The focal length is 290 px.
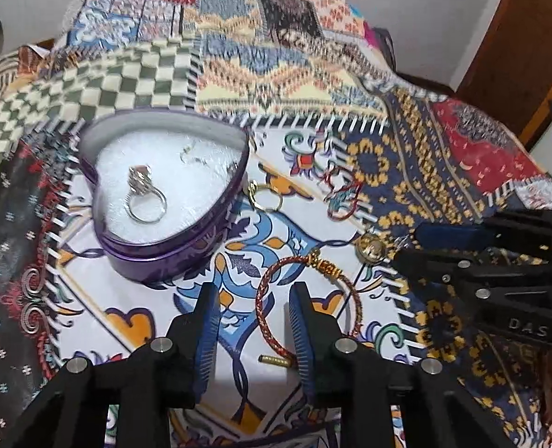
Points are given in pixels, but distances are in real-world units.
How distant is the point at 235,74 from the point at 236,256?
0.17 metres

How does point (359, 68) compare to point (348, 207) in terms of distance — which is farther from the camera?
point (359, 68)

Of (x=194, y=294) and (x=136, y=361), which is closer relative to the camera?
(x=136, y=361)

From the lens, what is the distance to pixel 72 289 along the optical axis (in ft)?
0.40

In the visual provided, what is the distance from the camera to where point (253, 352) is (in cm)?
11.6

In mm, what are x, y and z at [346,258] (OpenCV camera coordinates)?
(43, 20, 169)

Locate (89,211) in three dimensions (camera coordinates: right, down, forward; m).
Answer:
(-0.110, -0.007, 0.144)

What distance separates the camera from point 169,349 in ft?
0.24

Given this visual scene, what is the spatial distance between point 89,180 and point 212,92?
0.13 meters

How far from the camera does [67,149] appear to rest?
16.3 cm

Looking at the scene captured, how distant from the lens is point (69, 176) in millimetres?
153

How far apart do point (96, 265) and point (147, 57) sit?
0.18 meters

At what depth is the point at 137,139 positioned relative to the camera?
155 millimetres

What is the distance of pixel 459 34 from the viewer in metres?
1.37

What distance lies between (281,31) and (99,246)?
0.56 meters

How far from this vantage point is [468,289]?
0.385ft

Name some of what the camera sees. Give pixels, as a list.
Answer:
- stone ring (144, 194)
- red-and-gold bangle (261, 301)

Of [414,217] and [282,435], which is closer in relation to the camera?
[282,435]
